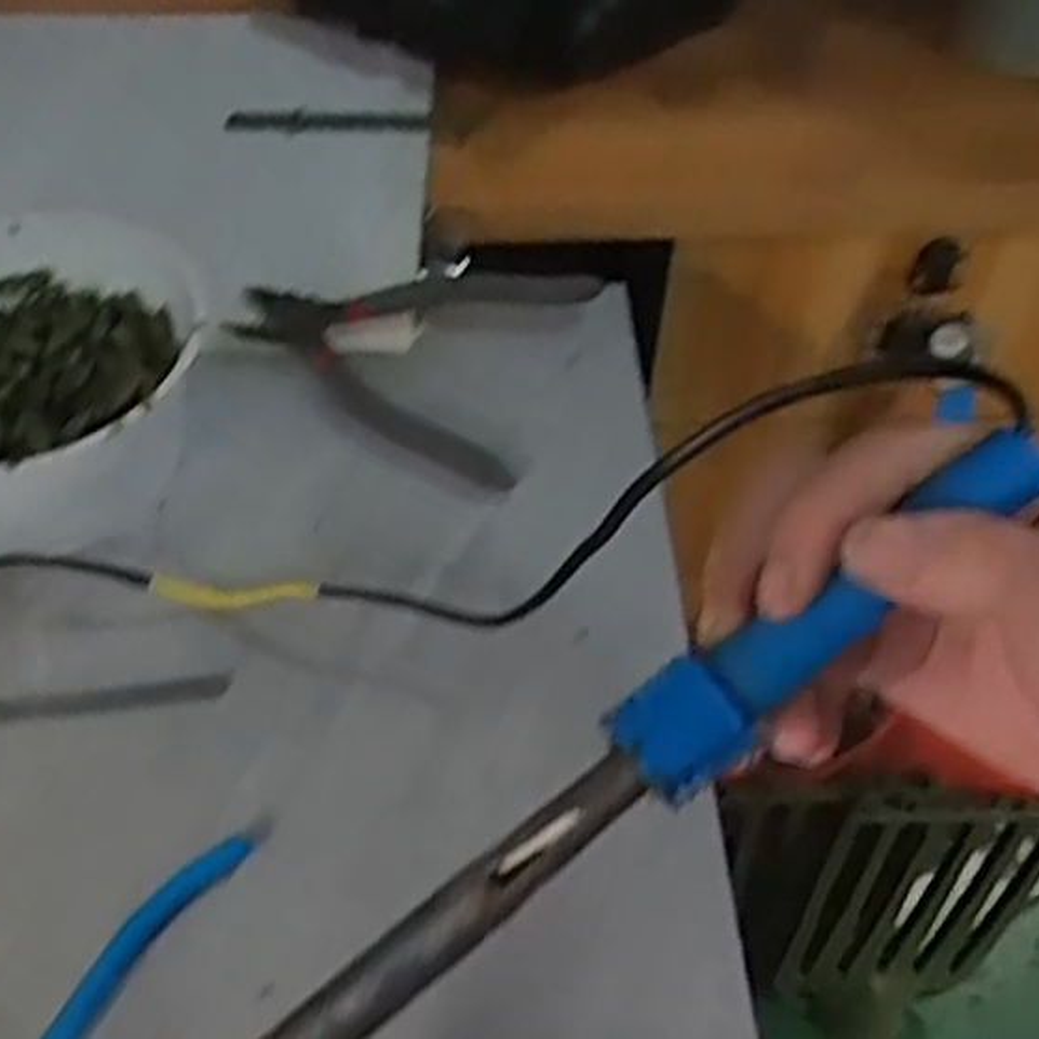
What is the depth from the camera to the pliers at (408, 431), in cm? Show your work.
Opposite edges: (243, 294), (601, 294)
Physical span across the view ~ 17.3 cm
Span in the image = 601 - 243 = 358 px
Focal length ~ 1230 px
Depth = focal length * physical span / span in the image = 1230 * 17.3 / 358 = 59.4 cm
